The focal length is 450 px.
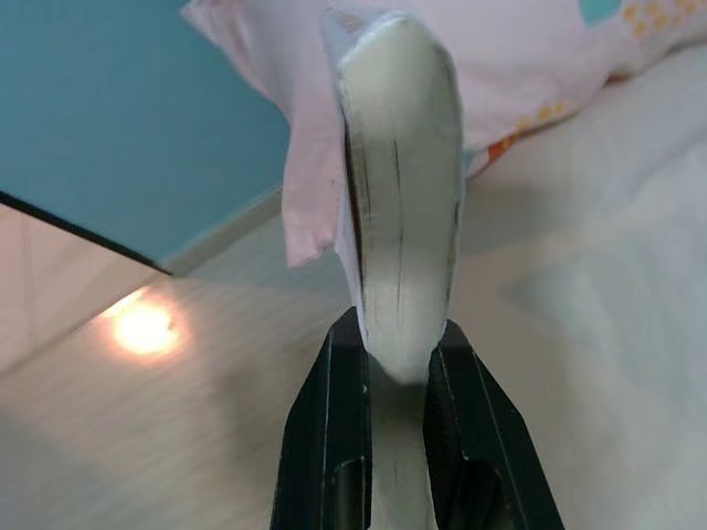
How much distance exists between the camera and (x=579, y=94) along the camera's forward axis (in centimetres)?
31.3

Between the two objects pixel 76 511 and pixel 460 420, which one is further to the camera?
pixel 76 511

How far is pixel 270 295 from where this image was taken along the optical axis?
974 mm

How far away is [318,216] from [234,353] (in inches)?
24.97

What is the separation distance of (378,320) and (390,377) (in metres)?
0.01

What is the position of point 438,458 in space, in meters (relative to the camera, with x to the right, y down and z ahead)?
(0.014, 0.033, 0.074)

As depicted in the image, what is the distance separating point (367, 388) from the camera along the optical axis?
7.0 cm

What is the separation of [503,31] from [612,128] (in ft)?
0.37

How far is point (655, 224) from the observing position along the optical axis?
0.897 ft

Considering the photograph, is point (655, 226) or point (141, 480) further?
point (141, 480)

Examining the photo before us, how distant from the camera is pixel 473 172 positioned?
340 millimetres

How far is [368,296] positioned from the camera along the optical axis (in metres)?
0.07

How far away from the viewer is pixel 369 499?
0.218 ft

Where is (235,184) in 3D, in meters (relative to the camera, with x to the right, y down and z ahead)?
(-0.247, -0.161, 0.954)

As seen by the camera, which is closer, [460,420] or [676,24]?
[460,420]

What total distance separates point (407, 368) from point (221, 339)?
951 millimetres

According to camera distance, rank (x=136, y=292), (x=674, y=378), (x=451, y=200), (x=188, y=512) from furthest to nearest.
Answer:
(x=136, y=292), (x=188, y=512), (x=674, y=378), (x=451, y=200)

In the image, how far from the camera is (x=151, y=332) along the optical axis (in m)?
1.05

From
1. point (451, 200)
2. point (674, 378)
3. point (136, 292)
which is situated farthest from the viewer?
point (136, 292)

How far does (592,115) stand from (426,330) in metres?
0.32

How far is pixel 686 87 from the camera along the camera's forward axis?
0.990 ft

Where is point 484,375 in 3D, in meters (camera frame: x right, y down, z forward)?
(0.022, 0.019, 0.074)

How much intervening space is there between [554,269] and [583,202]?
5.2cm
